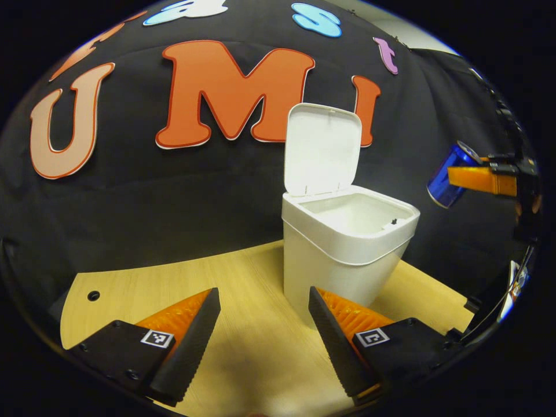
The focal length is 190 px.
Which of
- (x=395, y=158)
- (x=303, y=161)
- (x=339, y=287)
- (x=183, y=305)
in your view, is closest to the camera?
(x=183, y=305)

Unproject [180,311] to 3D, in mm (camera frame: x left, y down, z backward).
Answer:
(61, 75, -89)

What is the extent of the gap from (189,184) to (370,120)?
2.105ft

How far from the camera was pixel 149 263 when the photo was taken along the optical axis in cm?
44.5

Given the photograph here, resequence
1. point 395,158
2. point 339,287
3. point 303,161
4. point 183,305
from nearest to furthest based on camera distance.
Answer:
point 183,305 → point 339,287 → point 303,161 → point 395,158

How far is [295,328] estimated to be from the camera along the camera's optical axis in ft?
1.069

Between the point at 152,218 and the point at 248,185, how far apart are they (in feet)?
0.887

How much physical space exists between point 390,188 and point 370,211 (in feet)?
1.520

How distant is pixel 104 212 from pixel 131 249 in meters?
0.150

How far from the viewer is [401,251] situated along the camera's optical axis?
10.37 inches

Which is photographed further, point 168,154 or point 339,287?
point 168,154

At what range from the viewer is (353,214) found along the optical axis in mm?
399

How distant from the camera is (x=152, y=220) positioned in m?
0.390

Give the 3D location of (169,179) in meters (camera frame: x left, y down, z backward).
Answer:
(0.247, -0.077, -0.369)

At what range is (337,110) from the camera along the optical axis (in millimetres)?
300

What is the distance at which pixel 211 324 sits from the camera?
0.344 feet

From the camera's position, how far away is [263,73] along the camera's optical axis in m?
0.322

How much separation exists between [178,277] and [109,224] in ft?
0.851

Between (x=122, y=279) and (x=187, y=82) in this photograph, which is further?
(x=122, y=279)

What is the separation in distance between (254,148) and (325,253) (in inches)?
13.20

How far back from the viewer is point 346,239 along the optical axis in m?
0.190

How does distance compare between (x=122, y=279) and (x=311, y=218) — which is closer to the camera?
(x=311, y=218)

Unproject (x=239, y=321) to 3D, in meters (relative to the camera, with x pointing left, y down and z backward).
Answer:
(0.081, 0.286, -0.337)
